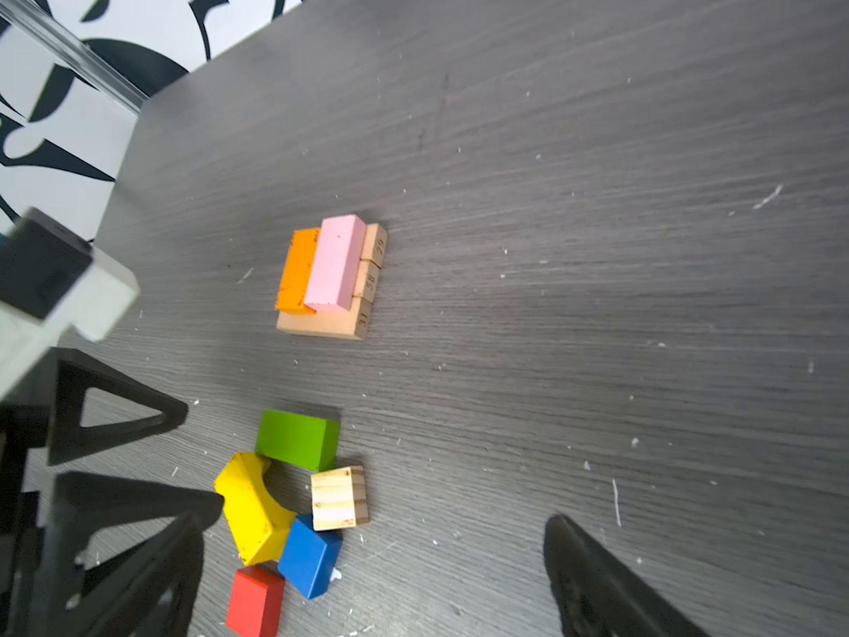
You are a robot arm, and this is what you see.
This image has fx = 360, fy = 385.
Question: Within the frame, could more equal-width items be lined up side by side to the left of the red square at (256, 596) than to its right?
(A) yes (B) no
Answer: (B) no

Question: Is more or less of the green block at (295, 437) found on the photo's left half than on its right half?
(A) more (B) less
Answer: (A) more

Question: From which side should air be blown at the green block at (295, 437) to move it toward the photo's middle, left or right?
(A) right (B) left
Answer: (B) left

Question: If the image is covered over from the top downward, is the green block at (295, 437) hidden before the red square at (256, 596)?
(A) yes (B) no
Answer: (A) yes

